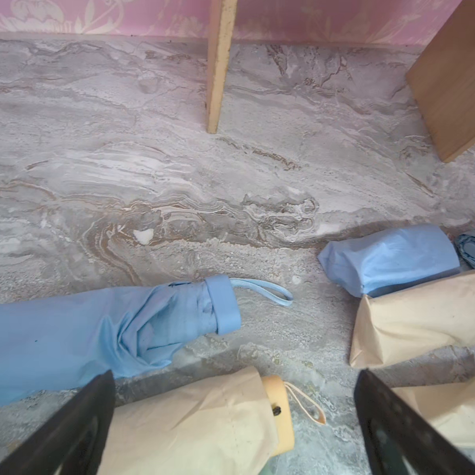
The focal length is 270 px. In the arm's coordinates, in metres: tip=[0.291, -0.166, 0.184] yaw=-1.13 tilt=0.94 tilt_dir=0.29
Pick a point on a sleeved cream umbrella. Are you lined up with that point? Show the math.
Sleeved cream umbrella: at (194, 424)
Going straight down, the gripper lands at: (196, 378)
Gap right in the image ≈ -0.003 m
Gap up in the image ≈ -0.027 m
Image right, in the arm's axes = (cos(yaw), sin(yaw)) = (cos(-1.13), sin(-1.13)) = (0.427, -0.904)
Image up, in the arm's axes = (-sin(yaw), cos(yaw)) = (0.904, 0.427)
Move = gap right × image right + gap up × image up = -0.003 × (0.427, -0.904) + (-0.027) × (0.904, 0.427) = (-0.026, -0.009) m
Target = tip + move = (0.291, -0.166) + (-0.026, -0.009) = (0.265, -0.175) m
Distance to move = √((-0.026)² + (-0.009)²) = 0.028 m
Lined up (within 0.02 m)? 0.028 ≥ 0.02, so no
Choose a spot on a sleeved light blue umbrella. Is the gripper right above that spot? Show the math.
Sleeved light blue umbrella: at (87, 337)
Going straight down, the gripper lands at: (196, 378)
Gap right in the image ≈ -0.087 m
Gap up in the image ≈ 0.027 m
Image right, in the arm's axes = (cos(yaw), sin(yaw)) = (cos(-1.13), sin(-1.13)) = (0.427, -0.904)
Image up, in the arm's axes = (-sin(yaw), cos(yaw)) = (0.904, 0.427)
Move = gap right × image right + gap up × image up = -0.087 × (0.427, -0.904) + 0.027 × (0.904, 0.427) = (-0.013, 0.090) m
Target = tip + move = (0.291, -0.166) + (-0.013, 0.090) = (0.278, -0.076) m
Distance to move = √((-0.013)² + 0.090²) = 0.091 m
Lined up (within 0.02 m)? 0.091 ≥ 0.02, so no
